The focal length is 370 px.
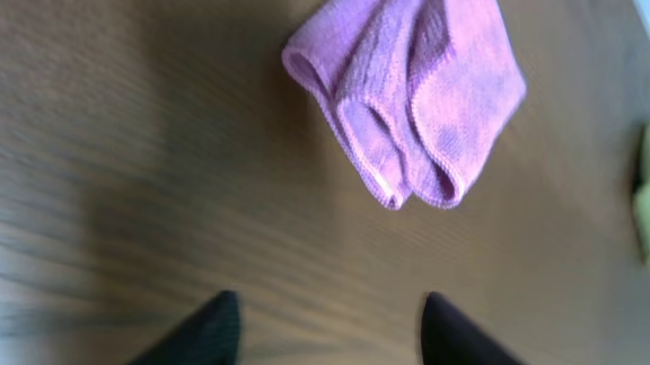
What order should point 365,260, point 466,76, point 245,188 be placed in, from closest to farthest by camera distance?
1. point 245,188
2. point 466,76
3. point 365,260

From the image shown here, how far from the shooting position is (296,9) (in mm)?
188

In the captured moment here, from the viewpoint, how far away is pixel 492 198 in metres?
0.299

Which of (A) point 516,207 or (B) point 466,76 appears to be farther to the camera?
(A) point 516,207

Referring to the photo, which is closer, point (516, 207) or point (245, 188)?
point (245, 188)

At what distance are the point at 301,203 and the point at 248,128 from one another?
4.7 cm

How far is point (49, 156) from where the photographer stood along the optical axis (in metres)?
0.129

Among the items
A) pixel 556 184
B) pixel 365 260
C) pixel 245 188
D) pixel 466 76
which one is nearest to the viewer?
pixel 245 188

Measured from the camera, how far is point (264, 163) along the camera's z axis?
0.587 ft

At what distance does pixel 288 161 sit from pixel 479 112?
0.109m

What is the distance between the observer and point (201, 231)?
161mm

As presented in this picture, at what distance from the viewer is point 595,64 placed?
16.99 inches

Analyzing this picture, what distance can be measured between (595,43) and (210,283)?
510 mm

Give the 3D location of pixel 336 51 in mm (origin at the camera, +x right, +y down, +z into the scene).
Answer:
(6, -62, 173)

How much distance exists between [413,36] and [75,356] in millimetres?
198

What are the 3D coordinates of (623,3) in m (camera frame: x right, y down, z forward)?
(0.407, -0.244, 0.490)

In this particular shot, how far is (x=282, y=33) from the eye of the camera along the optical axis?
0.183 meters

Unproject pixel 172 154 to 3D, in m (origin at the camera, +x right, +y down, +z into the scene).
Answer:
(-0.064, -0.012, 0.154)

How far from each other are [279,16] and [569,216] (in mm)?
374

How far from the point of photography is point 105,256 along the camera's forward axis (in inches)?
5.51

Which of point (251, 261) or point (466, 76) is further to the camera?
point (466, 76)

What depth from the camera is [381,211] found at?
0.225 m

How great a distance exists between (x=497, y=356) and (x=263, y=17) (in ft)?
0.558
